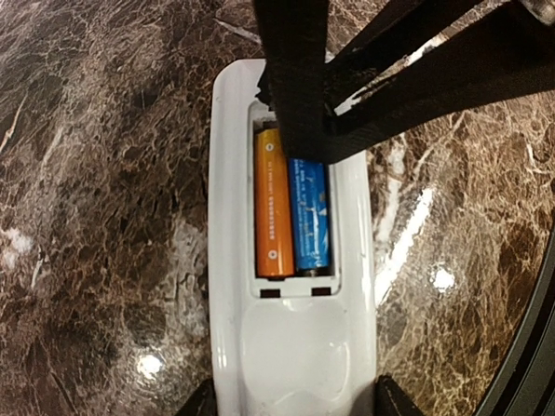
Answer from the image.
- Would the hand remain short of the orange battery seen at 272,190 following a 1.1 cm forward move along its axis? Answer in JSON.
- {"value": true}
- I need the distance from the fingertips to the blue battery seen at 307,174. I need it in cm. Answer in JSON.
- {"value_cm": 6.8}
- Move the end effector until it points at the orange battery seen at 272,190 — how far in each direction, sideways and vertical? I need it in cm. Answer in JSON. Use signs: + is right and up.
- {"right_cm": -0.7, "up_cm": 6.0}
